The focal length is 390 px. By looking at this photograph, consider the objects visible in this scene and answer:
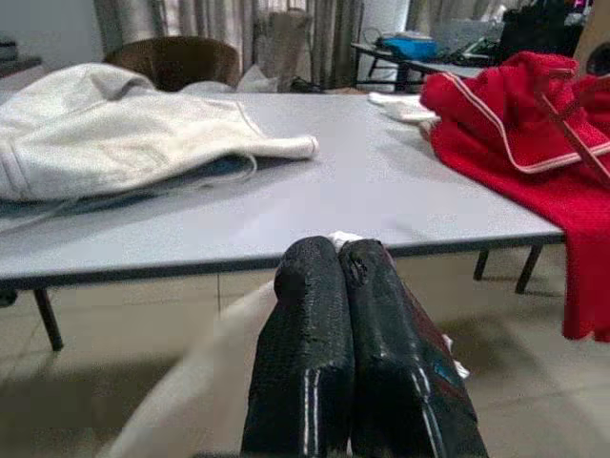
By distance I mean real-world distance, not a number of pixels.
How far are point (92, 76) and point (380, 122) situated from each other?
47.7 centimetres

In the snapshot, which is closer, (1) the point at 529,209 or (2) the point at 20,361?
(1) the point at 529,209

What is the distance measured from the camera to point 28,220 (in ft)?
1.079

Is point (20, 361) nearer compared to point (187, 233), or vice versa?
point (187, 233)

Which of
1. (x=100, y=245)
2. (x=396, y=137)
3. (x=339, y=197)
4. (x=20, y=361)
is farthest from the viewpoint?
(x=20, y=361)

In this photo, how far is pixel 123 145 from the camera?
0.376m

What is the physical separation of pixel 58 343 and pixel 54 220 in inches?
34.38

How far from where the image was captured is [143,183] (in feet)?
1.207

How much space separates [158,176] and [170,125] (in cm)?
7.5

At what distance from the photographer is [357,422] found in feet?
0.201

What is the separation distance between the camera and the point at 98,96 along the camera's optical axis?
1.669 feet

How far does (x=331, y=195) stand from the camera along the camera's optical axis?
1.446ft

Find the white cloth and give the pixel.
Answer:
[206,381]

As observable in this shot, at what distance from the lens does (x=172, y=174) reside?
38.8cm

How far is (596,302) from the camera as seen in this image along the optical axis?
1.397 feet

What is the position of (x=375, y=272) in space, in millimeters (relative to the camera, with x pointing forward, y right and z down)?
(75, 13, 8)

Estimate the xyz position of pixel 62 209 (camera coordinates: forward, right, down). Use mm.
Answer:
(350, -222, -20)

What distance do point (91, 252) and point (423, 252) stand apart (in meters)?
0.283
